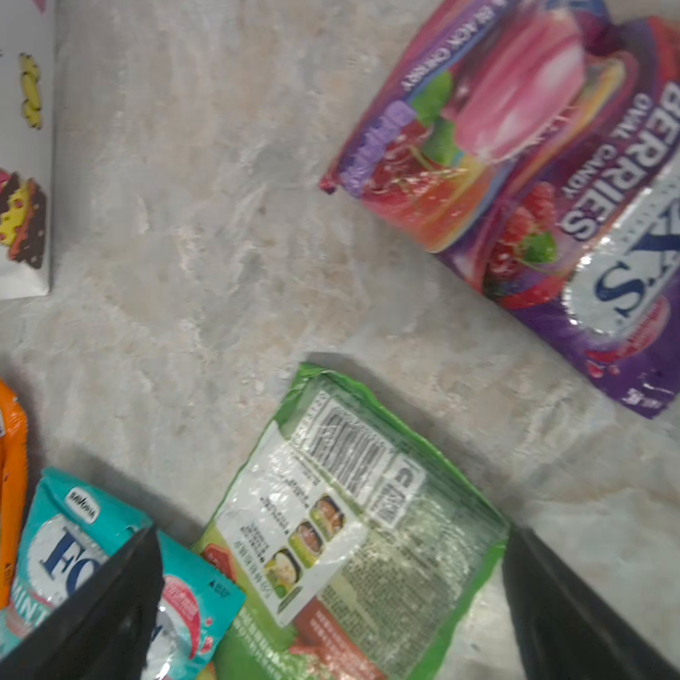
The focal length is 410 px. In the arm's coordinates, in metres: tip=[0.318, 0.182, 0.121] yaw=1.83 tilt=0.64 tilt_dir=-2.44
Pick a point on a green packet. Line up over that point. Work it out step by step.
Green packet: pixel (351, 523)
Spot straight below the gripper: (395, 457)
Offset right in the picture ≈ -0.021 m
Offset up in the picture ≈ -0.029 m
Picture right, in the arm's axes = (cos(yaw), sin(yaw)) = (cos(1.83), sin(1.83)) = (-0.256, 0.967)
Picture up, in the arm's axes = (-sin(yaw), cos(yaw)) = (-0.967, -0.256)
Move = offset right × picture right + offset up × picture up = -0.021 × (-0.256, 0.967) + (-0.029) × (-0.967, -0.256) = (0.033, -0.013) m
Target = tip + move = (0.318, 0.182) + (0.033, -0.013) = (0.351, 0.169) m
Distance to move = √(0.033² + (-0.013)²) = 0.035 m
Already lined up (within 0.02 m)? 0.035 ≥ 0.02, so no
